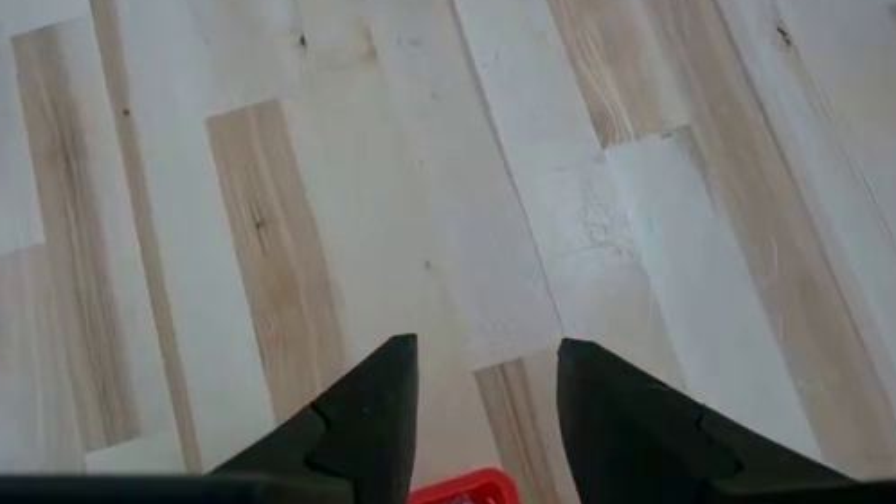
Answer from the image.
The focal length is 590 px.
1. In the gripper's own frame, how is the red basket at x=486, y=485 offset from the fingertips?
right: 0.3 in, down: 3.6 in, forward: 2.7 in
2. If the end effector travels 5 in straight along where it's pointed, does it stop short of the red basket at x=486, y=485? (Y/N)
N
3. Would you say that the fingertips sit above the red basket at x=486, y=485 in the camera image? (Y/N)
Y
